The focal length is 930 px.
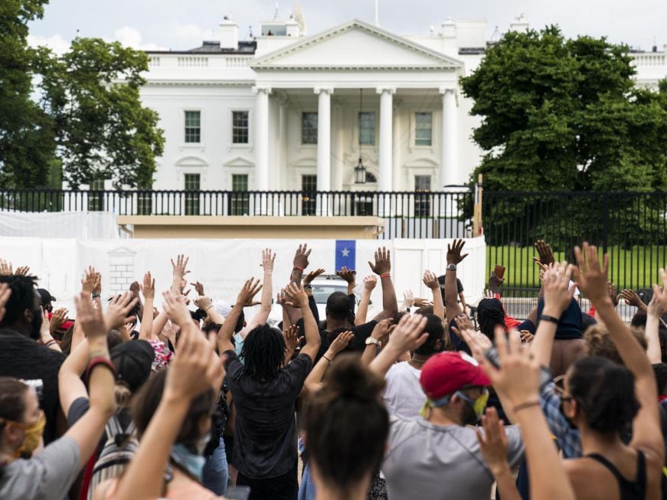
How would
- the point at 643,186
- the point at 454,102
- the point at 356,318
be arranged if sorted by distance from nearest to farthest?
the point at 356,318 → the point at 643,186 → the point at 454,102

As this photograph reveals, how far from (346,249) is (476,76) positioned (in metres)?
29.0

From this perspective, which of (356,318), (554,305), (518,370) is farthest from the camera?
(356,318)

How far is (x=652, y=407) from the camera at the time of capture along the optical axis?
3.38 meters

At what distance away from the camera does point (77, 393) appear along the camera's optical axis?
3777 millimetres

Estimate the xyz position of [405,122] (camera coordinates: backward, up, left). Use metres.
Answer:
(-65.41, 8.95, -5.07)

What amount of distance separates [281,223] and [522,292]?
9668 mm

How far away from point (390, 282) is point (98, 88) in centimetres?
3759

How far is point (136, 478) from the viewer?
2.61m

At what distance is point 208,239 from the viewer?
680 inches

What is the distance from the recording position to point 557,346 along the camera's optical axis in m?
5.44

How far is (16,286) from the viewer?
4501 mm

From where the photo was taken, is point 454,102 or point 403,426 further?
point 454,102

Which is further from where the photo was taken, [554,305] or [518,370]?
[554,305]

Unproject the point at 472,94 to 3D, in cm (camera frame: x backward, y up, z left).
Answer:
(-4427, 741, -665)

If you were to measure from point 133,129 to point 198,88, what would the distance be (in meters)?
23.9

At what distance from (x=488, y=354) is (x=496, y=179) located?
38847mm

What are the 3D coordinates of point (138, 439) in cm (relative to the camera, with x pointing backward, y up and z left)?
(-333, -68, 69)

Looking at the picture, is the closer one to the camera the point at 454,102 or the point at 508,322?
the point at 508,322

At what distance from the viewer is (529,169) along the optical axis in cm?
4079

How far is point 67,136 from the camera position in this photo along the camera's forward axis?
4314 centimetres

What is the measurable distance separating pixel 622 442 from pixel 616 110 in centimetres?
3936

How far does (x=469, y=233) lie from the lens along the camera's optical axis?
29.0 m
